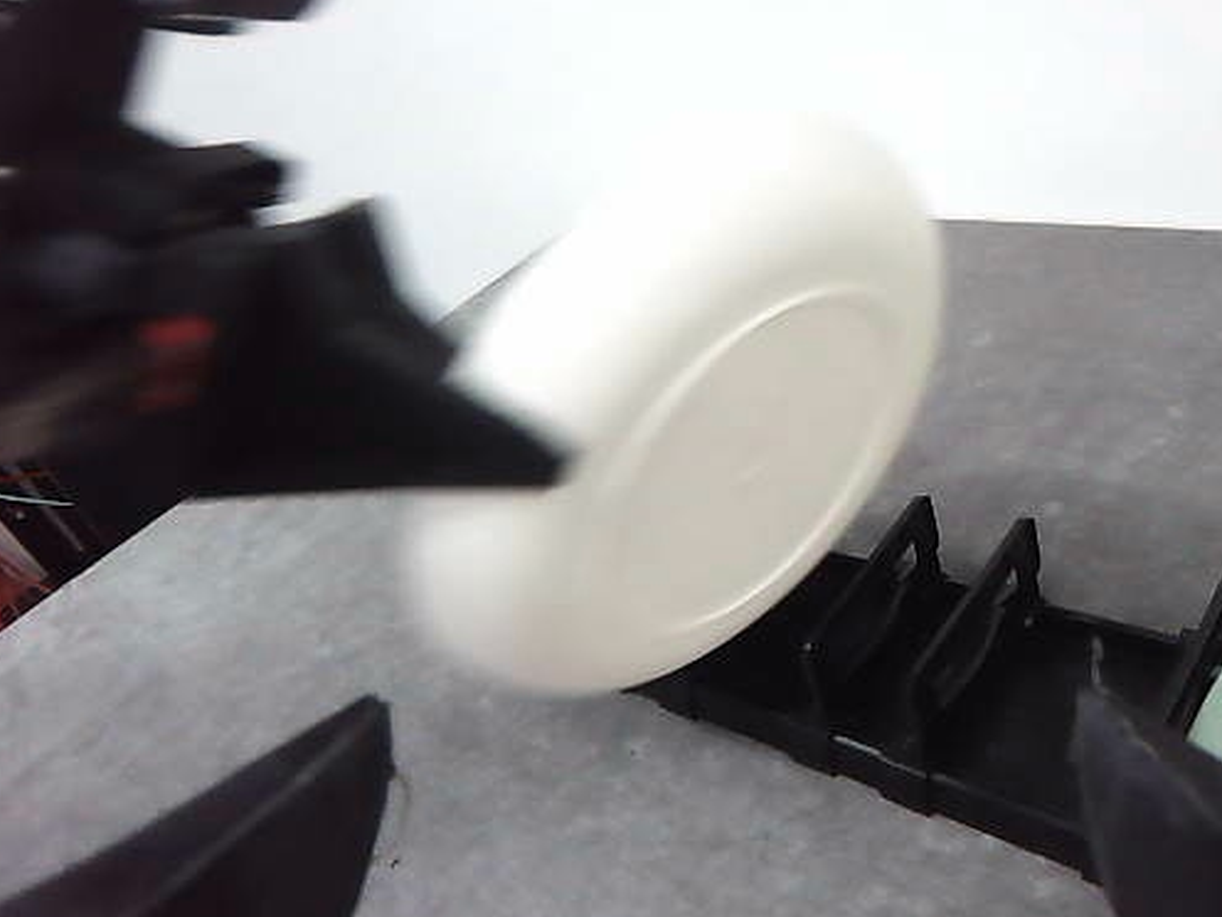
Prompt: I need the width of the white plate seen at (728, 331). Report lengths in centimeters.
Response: I'd say 19.4 cm.

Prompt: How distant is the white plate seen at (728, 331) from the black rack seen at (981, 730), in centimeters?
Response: Best guess: 25.8 cm.

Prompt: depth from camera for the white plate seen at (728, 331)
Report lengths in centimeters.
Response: That's 30.5 cm.

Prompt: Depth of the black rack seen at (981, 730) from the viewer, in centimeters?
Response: 48.3 cm from the camera.

